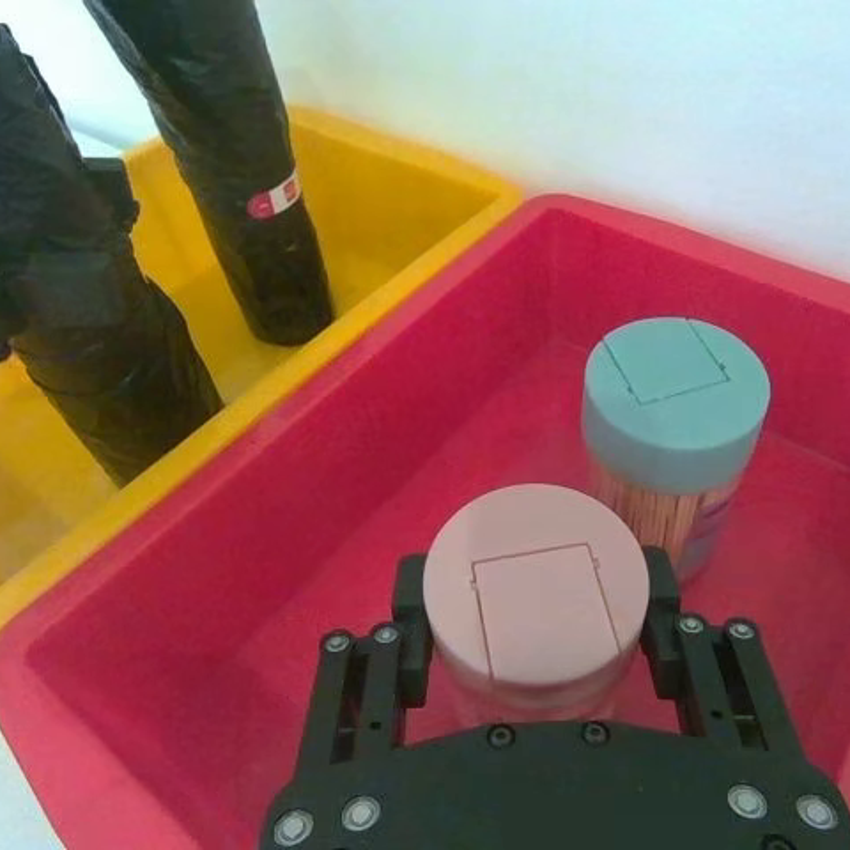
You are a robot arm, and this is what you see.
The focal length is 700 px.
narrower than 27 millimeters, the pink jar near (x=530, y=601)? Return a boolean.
False
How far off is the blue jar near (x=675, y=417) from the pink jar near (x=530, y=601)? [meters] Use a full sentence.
The real-world distance between the pink jar near (x=530, y=601) and the blue jar near (x=675, y=417) is approximately 0.066 meters.
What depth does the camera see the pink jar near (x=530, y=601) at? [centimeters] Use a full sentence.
In camera coordinates, the pink jar near (x=530, y=601) has a depth of 14.0 centimeters.
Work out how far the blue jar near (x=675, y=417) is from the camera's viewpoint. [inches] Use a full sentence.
The estimated depth of the blue jar near (x=675, y=417) from the camera is 7.0 inches.
